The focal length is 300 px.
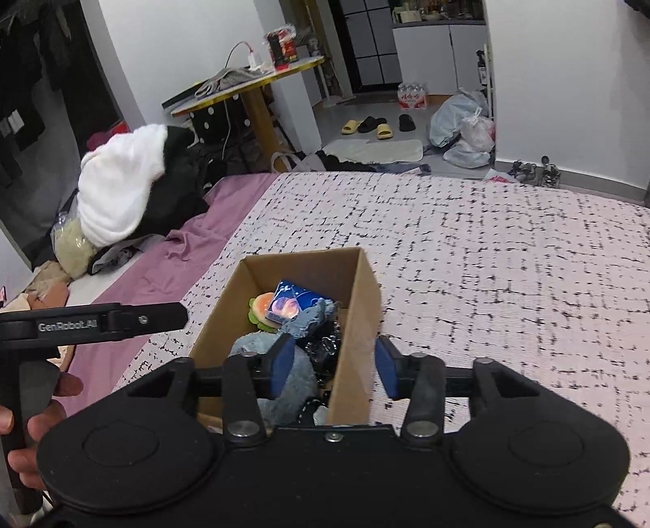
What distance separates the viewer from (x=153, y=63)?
1198 millimetres

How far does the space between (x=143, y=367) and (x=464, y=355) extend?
1.501 ft

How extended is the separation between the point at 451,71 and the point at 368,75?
3.581 feet

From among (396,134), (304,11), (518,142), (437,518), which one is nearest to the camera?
(437,518)

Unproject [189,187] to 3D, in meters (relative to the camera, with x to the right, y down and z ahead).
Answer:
(-0.358, -0.202, 0.731)

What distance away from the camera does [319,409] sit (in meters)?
0.25

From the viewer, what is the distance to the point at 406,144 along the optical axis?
1722mm

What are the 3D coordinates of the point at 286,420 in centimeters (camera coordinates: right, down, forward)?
(-3.6, 14.3, 25.1)

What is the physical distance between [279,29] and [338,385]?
1154 mm

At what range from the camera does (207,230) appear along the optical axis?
640 mm

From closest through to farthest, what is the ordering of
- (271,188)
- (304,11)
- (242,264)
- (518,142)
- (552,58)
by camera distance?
1. (242,264)
2. (271,188)
3. (552,58)
4. (518,142)
5. (304,11)

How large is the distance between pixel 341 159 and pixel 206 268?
139.8 cm

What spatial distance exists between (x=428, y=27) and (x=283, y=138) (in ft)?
5.09

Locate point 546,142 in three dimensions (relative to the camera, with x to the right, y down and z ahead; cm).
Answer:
(103.5, -58.0, 107.0)

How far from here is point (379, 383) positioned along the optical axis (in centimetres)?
29.1

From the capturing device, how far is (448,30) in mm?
1717

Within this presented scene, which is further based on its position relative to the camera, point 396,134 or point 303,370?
point 396,134

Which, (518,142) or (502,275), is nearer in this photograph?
(502,275)

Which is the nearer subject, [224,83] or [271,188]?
[271,188]

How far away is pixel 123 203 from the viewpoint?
0.64 meters

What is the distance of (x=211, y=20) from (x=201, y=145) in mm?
817

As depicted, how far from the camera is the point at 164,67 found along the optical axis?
4.106 ft

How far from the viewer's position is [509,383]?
0.07 m
